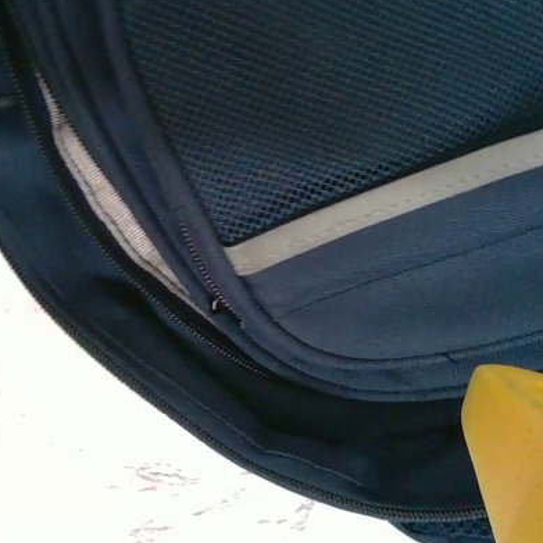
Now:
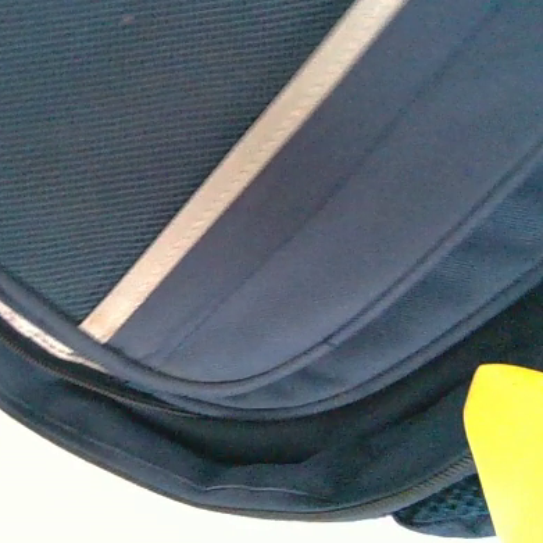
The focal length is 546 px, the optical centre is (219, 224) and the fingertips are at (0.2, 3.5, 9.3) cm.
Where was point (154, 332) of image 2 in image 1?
[294, 284]
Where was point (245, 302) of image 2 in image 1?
[391, 291]
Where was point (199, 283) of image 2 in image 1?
[365, 258]
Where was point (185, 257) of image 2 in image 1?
[369, 227]
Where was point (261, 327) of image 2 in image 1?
[395, 319]
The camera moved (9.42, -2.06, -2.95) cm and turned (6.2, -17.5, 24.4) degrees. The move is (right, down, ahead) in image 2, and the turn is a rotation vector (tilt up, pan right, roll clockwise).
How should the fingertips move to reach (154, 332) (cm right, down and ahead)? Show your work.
Same point in image 1: (294, 284)
Lens distortion: small
With the camera's turn undone = (294, 284) rotated by (-6.2, 17.5, -24.4) degrees = (509, 274)
Disparity in x = 509 − 154 = 355 px
Pixels from centre = 509 − 219 = 290 px
Depth = (focal length × move right − pixels from centre × move ahead) / disparity = (546 × 9.42 − 290 × (-2.95)) / 355 = (5143.32 − (-855.5)) / 355 = 5998.82 / 355 = 16.9 cm
Right of the camera = (x − centre x) × depth / focal length = (154 − 219) × 16.9 / 546 = -2.0 cm
Down from the camera = (y − centre y) × depth / focal length = (332 − 224) × 16.9 / 546 = 3.3 cm
Offset = (right, down, depth) − fingertips = (-2.0, 3.3, 16.9) − (0.2, 3.5, 9.3) = (-2.2, -0.2, 7.6) cm
Between the fingers? no
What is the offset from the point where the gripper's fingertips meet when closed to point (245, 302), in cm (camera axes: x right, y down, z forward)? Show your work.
Same point in image 1: (391, 291)
Lens distortion: small
With the camera's turn undone = (391, 291) rotated by (-6.2, 17.5, -24.4) degrees = (629, 236)
Disparity in x = 629 − 245 = 384 px
Pixels from centre = 629 − 219 = 410 px
Depth = (focal length × move right − pixels from centre × move ahead) / disparity = (546 × 9.42 − 410 × (-2.95)) / 384 = (5143.32 − (-1209.5)) / 384 = 6352.82 / 384 = 16.5 cm
Right of the camera = (x − centre x) × depth / focal length = (245 − 219) × 16.5 / 546 = 0.8 cm
Down from the camera = (y − centre y) × depth / focal length = (302 − 224) × 16.5 / 546 = 2.4 cm
Offset = (right, down, depth) − fingertips = (0.8, 2.4, 16.5) − (0.2, 3.5, 9.3) = (0.6, -1.1, 7.2) cm
Between the fingers? no
